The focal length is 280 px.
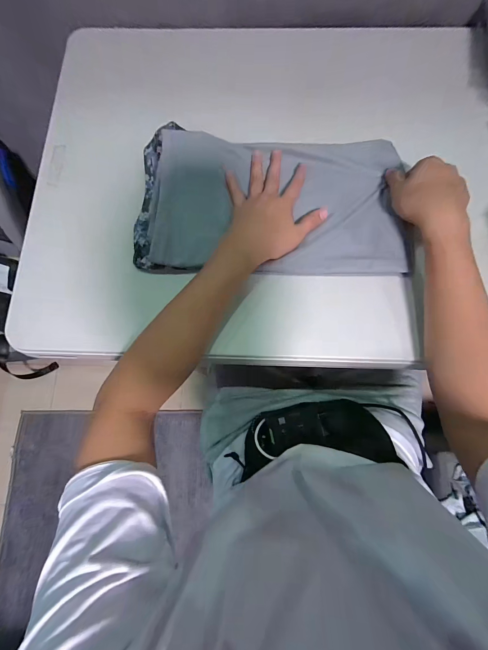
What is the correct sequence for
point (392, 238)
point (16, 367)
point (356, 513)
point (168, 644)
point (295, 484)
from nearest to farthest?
point (168, 644) → point (356, 513) → point (295, 484) → point (392, 238) → point (16, 367)

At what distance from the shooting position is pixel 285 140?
0.568 m

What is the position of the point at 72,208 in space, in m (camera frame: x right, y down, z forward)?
(-0.287, -0.195, 0.472)

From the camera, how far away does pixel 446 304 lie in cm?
33.4

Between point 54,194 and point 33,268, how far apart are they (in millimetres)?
127

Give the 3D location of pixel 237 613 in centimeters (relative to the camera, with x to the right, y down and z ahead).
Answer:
(-0.5, 20.9, 20.4)

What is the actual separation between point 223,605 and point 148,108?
2.279 ft

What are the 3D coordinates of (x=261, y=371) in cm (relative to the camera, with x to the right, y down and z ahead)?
(3.5, 9.4, 56.6)

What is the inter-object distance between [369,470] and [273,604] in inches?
7.32

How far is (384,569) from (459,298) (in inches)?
11.06

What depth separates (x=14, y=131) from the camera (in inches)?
32.22

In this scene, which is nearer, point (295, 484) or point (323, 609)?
point (323, 609)

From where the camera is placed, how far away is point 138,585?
0.701ft

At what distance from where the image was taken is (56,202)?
45.5 centimetres

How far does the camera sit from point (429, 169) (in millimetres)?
353

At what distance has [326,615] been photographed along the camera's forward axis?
0.647ft

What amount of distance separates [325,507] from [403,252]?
1.108 ft

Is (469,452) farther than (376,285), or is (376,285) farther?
(376,285)

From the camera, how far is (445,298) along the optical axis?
334 mm

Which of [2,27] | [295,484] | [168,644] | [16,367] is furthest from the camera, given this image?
[16,367]

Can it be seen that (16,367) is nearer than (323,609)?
No

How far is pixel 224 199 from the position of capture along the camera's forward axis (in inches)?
16.46

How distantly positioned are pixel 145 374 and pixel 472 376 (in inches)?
14.44
